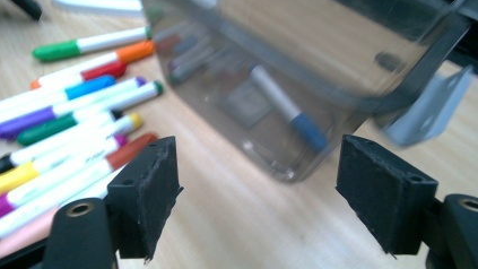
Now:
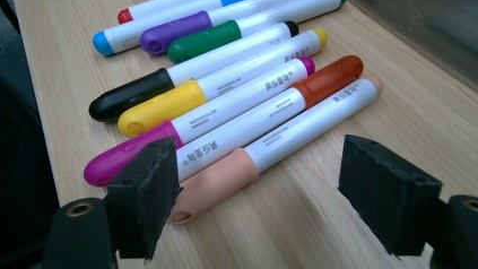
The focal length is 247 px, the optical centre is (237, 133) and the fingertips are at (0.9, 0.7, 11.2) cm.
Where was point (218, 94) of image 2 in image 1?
[49, 168]
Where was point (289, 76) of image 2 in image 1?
[105, 150]
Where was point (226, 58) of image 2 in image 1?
[61, 140]
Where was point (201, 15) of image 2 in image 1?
[48, 109]
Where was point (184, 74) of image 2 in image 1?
[27, 155]
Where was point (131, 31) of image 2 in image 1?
out of view
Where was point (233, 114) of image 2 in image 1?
[56, 183]
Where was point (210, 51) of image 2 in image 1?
[50, 136]
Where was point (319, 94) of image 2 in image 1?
[122, 161]
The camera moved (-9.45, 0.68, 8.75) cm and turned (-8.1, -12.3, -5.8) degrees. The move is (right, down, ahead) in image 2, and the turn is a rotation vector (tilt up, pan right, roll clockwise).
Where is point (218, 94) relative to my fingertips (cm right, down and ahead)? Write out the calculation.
In image 1: (49, 168)
Lens distortion: small
Corrected for the turn = (49, 168) rotated by (8.1, 12.3, 5.8) degrees = (122, 116)
Shift in x = 122 - 218 = -96 px
Pixels from centre = 122 - 237 = -115 px
Depth = (focal length · move right - pixels from centre · move ahead) / shift = (247 · (-9.45) - (-115) · 8.75) / (-96) = (-2334.15 - (-1006.25)) / (-96) = -1327.9 / (-96) = 13.8 cm
Right of the camera = (x - centre x) · depth / focal length = (218 - 237) · 13.8 / 247 = -1.1 cm
Down from the camera = (y - centre y) · depth / focal length = (94 - 133) · 13.8 / 247 = -2.2 cm
From the fingertips = (right, down, depth) - fingertips = (-1.1, -2.2, 13.8) - (0.9, 0.7, 11.2) = (-2.0, -2.9, 2.6) cm
Between the fingers? no
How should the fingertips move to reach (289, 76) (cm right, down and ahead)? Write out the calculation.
In image 1: (105, 150)
Lens distortion: small
Corrected for the turn = (105, 150) rotated by (8.1, 12.3, 5.8) degrees = (167, 105)
Shift in x = 167 - 289 = -122 px
Pixels from centre = 167 - 237 = -70 px
Depth = (focal length · move right - pixels from centre · move ahead) / shift = (247 · (-9.45) - (-70) · 8.75) / (-122) = (-2334.15 - (-612.5)) / (-122) = -1721.65 / (-122) = 14.1 cm
Right of the camera = (x - centre x) · depth / focal length = (289 - 237) · 14.1 / 247 = 3.0 cm
Down from the camera = (y - centre y) · depth / focal length = (76 - 133) · 14.1 / 247 = -3.3 cm
From the fingertips = (right, down, depth) - fingertips = (3.0, -3.3, 14.1) - (0.9, 0.7, 11.2) = (2.1, -4.0, 2.9) cm
Between the fingers? no
